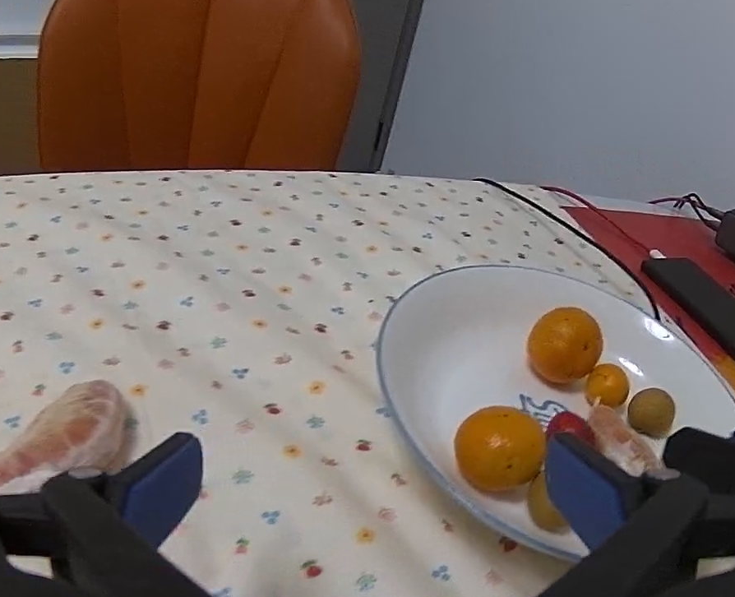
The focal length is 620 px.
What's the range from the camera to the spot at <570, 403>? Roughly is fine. 0.32 m
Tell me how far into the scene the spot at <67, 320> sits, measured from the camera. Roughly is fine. 0.30 m
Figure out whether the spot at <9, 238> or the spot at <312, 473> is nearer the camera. the spot at <312, 473>
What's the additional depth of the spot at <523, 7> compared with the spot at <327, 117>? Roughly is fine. 0.48 m
